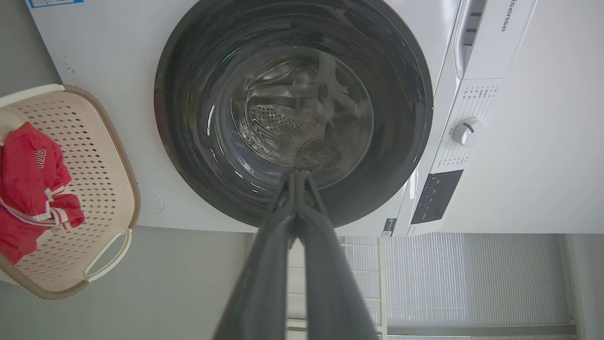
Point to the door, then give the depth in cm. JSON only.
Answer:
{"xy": [189, 117], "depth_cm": 42.6}

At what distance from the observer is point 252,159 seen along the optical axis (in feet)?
1.784

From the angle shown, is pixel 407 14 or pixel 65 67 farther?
pixel 65 67

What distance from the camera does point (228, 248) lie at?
4.679 feet

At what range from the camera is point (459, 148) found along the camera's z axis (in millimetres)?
471

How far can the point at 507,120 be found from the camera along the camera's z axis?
46.8 cm

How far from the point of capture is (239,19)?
33.6cm

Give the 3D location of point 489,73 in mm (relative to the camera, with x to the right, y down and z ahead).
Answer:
(327, -156, 389)

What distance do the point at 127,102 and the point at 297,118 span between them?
13.14 inches

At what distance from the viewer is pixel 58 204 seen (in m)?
0.374

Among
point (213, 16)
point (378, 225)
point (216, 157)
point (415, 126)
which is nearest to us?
point (213, 16)

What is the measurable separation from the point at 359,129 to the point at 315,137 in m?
0.098

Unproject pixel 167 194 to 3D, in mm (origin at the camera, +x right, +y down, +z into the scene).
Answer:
(-326, 75, 566)

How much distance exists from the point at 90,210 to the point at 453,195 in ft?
2.658

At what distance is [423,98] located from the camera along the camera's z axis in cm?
37.5

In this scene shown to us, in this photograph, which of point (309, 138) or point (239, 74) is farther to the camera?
point (309, 138)

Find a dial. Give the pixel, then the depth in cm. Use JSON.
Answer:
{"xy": [465, 131], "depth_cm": 42.7}

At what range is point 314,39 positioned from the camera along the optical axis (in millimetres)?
366

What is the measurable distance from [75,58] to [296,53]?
0.398 meters
